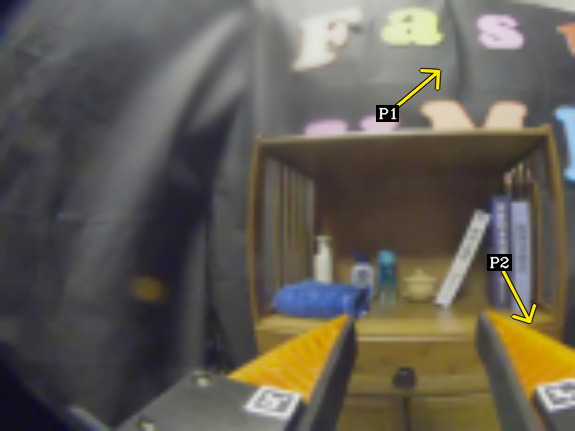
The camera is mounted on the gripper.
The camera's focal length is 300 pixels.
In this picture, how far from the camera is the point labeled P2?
around 358 millimeters
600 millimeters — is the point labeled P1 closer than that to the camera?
no
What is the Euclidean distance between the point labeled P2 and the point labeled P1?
around 910 millimeters
